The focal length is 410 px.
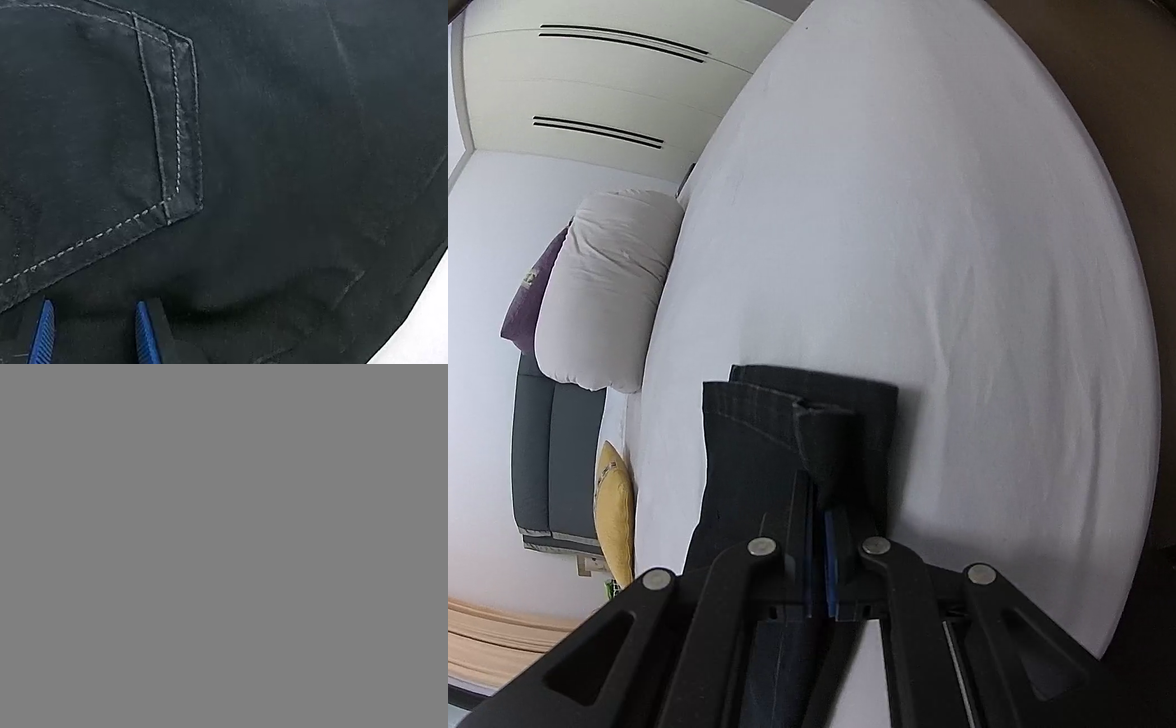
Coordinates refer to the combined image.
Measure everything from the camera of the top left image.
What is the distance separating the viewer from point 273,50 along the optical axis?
17.8 cm

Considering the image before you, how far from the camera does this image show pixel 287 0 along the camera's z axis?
7.76 inches

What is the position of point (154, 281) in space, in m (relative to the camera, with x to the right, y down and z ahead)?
(-0.022, 0.032, 0.127)

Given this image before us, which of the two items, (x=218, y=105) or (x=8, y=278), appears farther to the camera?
(x=218, y=105)

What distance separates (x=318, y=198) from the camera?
165 millimetres

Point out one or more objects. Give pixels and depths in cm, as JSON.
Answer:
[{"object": "dark jeans", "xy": [78, 150], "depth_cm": 13.1}]

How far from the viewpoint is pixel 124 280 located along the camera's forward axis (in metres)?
0.123

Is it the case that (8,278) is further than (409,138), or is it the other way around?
(409,138)

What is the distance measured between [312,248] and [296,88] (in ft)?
0.222

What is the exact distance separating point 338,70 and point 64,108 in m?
0.130

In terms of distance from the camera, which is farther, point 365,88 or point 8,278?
point 365,88

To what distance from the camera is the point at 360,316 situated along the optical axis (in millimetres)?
155

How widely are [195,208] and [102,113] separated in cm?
4.7

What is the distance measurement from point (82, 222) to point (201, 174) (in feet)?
0.149

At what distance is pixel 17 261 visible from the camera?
0.364 ft

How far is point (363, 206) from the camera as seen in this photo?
0.175 m

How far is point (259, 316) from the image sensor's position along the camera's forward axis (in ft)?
0.460

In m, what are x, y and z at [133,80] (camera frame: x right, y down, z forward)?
(-0.032, -0.038, 0.148)
